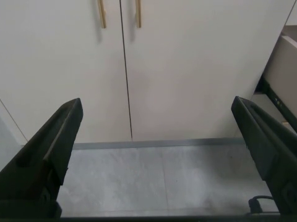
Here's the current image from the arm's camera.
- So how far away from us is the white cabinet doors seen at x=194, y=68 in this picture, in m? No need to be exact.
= 0.60
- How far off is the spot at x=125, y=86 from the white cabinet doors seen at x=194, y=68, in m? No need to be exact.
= 0.21
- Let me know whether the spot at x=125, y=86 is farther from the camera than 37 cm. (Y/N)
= Y
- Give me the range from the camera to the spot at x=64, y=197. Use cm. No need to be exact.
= 78
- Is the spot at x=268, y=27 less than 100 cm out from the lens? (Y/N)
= Y
